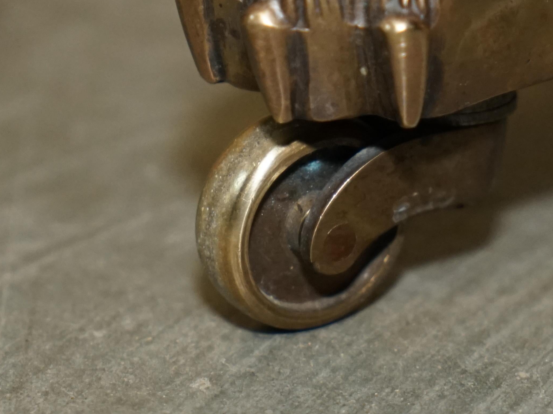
(1) What is the distance between the camera and the brass castor wheel?
Solution: 27 centimeters
(2) Along whichever side is longest, how long is the brass castor wheel?
Solution: 4 centimeters
(3) Would the brass castor wheel go between two walls 4 centimeters apart?
Solution: yes
